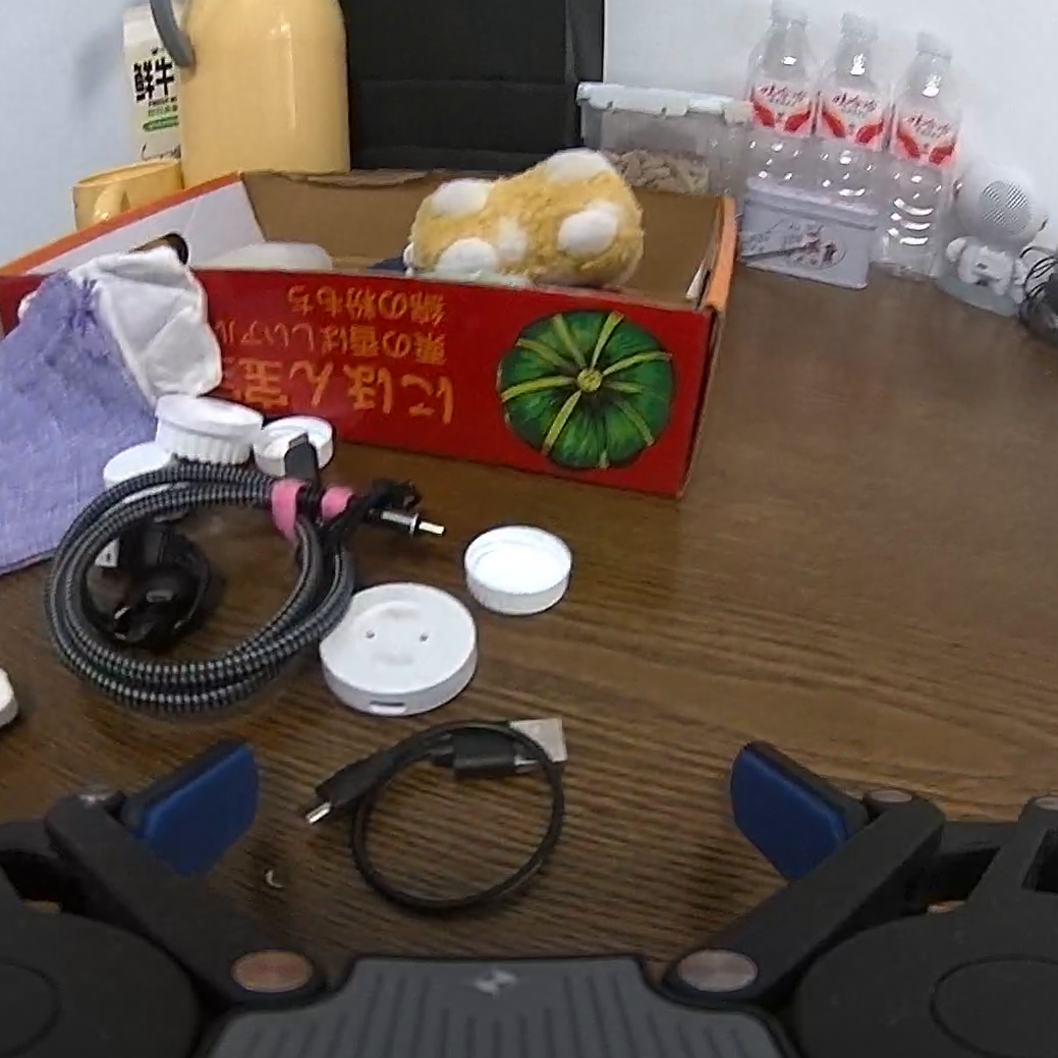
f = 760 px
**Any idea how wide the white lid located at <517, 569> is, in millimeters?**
30 millimeters

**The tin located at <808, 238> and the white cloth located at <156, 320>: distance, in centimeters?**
45.7 centimeters

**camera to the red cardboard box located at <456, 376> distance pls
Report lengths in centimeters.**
25.3 centimeters

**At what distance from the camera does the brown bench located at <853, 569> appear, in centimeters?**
23.3 centimeters

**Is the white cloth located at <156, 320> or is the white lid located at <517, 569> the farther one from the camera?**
the white cloth

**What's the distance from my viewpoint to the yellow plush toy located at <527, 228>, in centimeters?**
29.1 centimeters

